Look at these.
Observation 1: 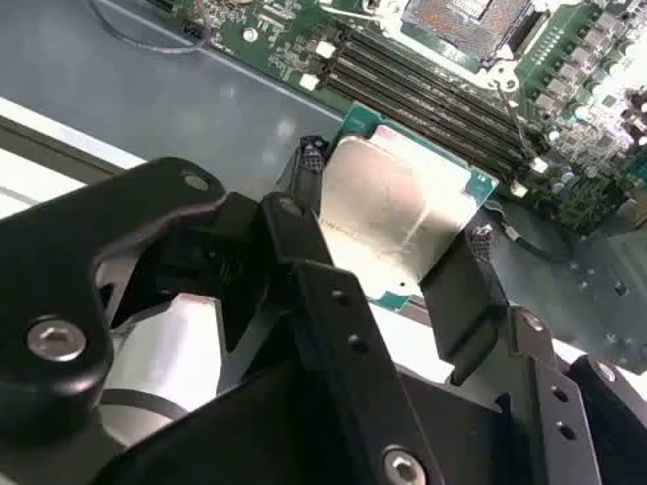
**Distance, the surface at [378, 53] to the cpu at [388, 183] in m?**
~0.178 meters

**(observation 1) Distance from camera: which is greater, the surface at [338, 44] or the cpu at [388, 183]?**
the surface at [338, 44]

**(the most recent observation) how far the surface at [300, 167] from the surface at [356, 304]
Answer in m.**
~0.062 meters

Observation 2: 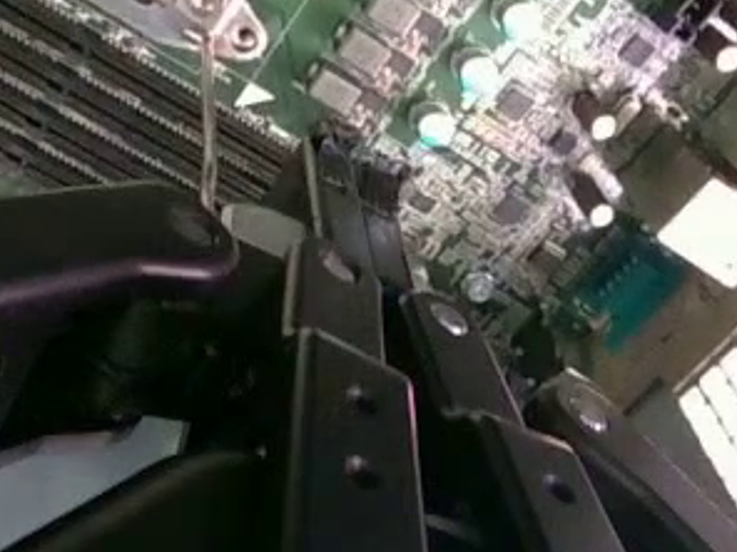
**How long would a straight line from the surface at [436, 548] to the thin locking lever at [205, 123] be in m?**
~0.142 meters

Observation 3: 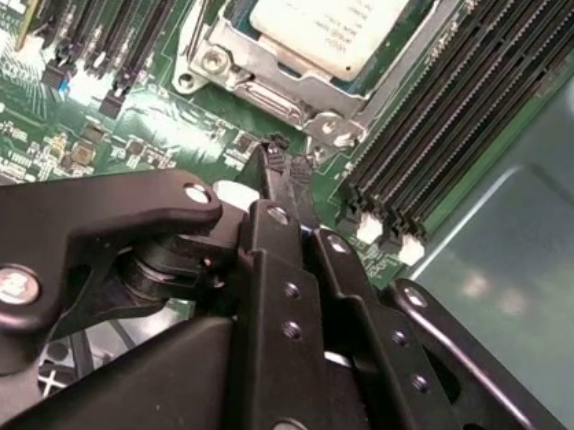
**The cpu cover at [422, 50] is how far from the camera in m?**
~0.191 meters

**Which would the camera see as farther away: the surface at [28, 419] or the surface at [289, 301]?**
the surface at [289, 301]

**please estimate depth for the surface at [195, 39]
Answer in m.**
~0.179 meters

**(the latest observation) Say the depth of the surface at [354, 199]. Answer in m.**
~0.207 meters

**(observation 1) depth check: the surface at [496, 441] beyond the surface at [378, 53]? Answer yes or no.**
no

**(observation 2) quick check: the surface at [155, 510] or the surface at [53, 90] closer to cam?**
the surface at [155, 510]

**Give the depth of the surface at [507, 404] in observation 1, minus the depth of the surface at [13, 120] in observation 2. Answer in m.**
-0.116 meters

